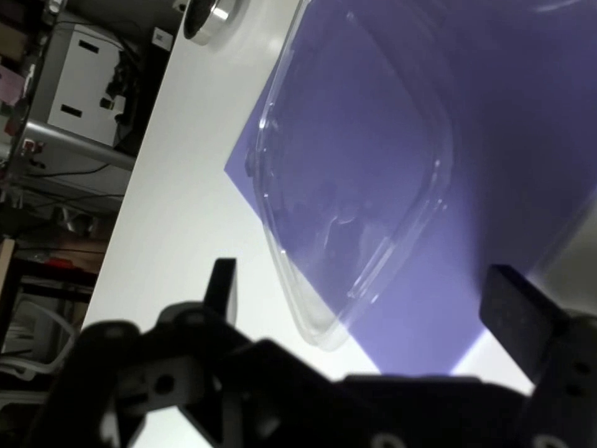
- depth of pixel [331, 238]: 25.7 centimeters.
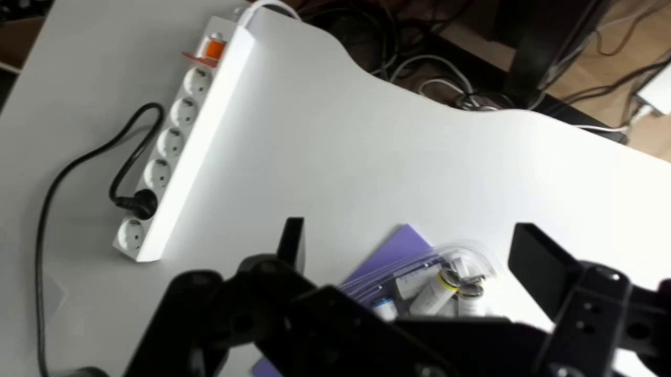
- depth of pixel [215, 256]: 49.3 centimeters.
